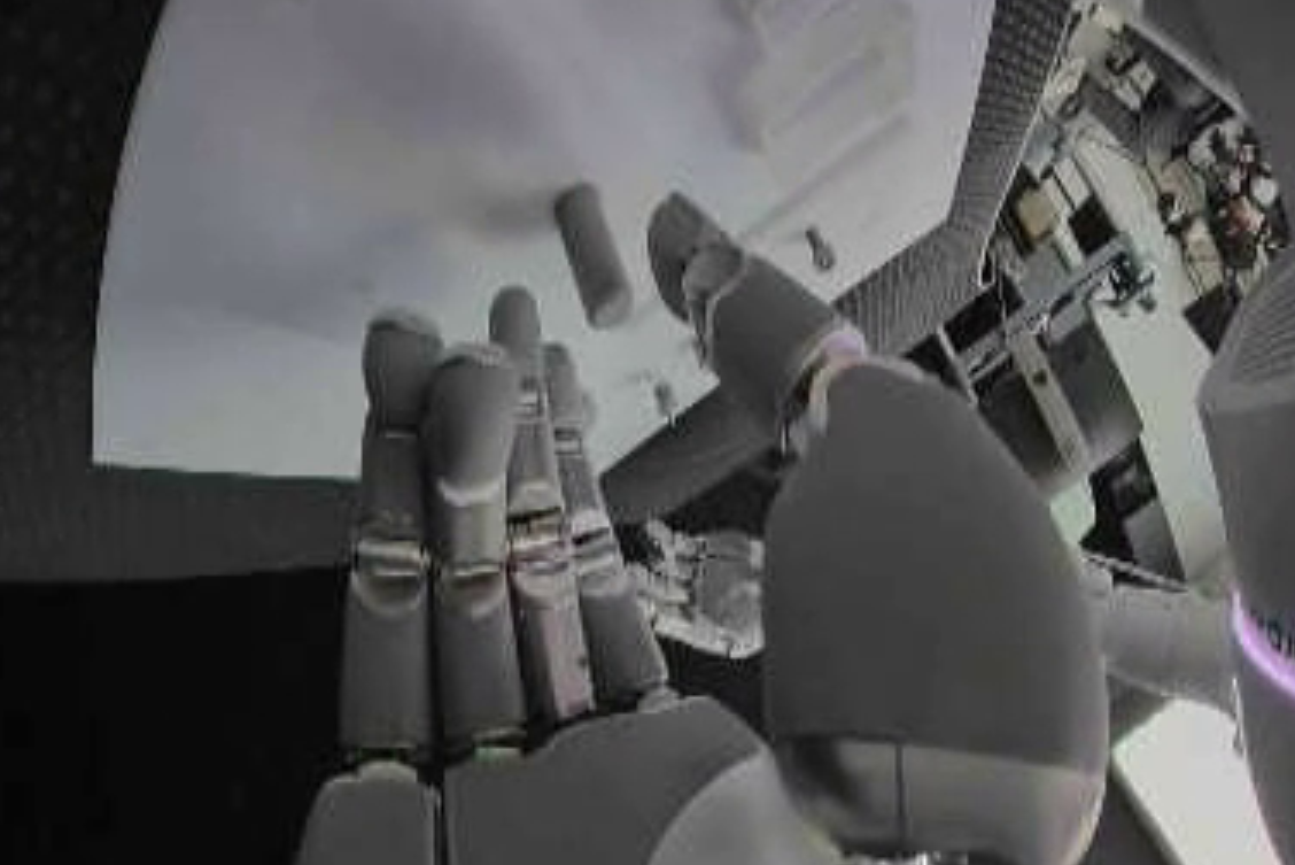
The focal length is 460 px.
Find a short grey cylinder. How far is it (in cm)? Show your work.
Position in the image: (597, 267)
Edges: (571, 190), (616, 324)
Span in the image = √((616 − 571)² + (324 − 190)²) = 141 px
Actual span ≈ 4.2 cm
Depth = focal length × actual span / span in the image = 460 × 4.2 / 141 = 13.7 cm
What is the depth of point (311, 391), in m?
0.150
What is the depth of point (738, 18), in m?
0.122
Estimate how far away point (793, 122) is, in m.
0.172
